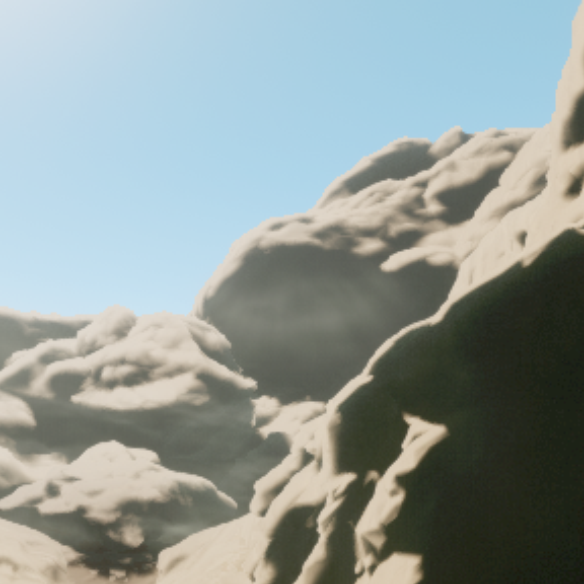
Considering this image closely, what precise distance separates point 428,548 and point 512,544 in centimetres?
175

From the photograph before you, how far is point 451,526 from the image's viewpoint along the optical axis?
50.7ft

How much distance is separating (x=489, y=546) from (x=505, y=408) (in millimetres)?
3538

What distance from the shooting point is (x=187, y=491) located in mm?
52251

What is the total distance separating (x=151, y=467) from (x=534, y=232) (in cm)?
3615

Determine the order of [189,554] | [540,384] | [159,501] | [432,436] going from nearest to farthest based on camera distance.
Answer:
[432,436] < [540,384] < [189,554] < [159,501]

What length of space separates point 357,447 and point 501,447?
511cm

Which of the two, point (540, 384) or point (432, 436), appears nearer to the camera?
point (432, 436)

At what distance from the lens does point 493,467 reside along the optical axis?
52.7 feet

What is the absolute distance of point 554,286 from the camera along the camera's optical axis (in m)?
18.2

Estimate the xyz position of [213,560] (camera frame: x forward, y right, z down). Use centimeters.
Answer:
(2979, -373, 1305)

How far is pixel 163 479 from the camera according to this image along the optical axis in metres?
51.0

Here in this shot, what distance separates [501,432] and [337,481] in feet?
18.8

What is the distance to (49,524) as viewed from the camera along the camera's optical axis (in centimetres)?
4757

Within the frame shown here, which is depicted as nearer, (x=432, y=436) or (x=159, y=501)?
(x=432, y=436)

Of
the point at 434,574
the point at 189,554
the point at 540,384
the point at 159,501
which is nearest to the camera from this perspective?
the point at 434,574

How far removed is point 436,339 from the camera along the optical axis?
18.9 meters

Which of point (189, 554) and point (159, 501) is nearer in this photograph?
point (189, 554)

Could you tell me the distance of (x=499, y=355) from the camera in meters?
18.2

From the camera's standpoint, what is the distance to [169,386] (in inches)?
2807

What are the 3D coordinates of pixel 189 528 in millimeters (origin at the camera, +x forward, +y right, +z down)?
(51653, -8518, 19884)

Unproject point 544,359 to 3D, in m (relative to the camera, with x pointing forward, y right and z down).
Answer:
(18.33, 6.31, 1.94)

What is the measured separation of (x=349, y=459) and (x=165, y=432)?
5901cm
